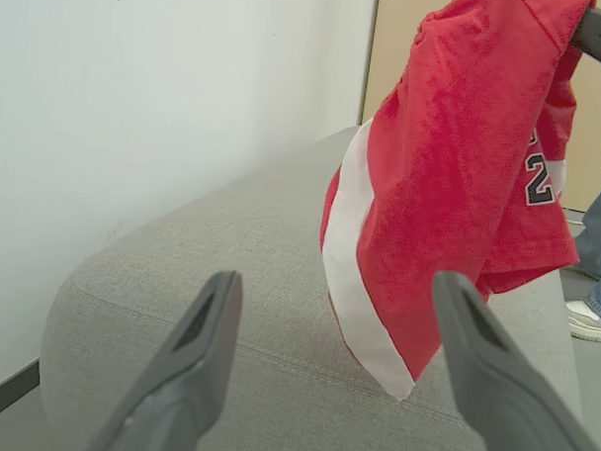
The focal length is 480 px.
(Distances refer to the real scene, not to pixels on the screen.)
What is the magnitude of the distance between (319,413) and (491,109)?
0.926 ft

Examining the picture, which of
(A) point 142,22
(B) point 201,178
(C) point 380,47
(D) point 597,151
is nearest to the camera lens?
(A) point 142,22

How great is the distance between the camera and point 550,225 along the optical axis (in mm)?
276

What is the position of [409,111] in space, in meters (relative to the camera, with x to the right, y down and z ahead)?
(0.062, -0.065, 0.269)

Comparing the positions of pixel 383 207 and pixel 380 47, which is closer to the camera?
pixel 383 207

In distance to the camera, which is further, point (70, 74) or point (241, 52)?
point (241, 52)

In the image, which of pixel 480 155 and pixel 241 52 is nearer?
pixel 480 155

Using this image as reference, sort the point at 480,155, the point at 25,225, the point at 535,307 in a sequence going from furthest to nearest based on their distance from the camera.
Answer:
the point at 25,225, the point at 535,307, the point at 480,155

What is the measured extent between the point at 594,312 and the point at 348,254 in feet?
3.239

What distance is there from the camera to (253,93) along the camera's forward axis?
4.181 ft

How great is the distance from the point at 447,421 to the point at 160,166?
0.811 meters

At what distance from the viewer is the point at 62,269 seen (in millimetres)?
850

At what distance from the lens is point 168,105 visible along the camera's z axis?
0.995 metres

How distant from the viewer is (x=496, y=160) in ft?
0.819

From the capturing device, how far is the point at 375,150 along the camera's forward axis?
1.001 feet

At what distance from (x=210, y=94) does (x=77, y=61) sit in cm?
35.5

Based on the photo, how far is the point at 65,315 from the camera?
0.506 metres

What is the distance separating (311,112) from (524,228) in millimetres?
1413

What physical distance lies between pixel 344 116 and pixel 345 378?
164.3 cm

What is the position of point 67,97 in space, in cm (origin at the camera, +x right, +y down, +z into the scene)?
(-36.1, -20.0, 78.8)

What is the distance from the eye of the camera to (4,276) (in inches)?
29.56

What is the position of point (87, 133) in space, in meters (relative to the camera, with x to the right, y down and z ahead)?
(-0.351, -0.153, 0.835)

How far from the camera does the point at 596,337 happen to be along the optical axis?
3.209 feet
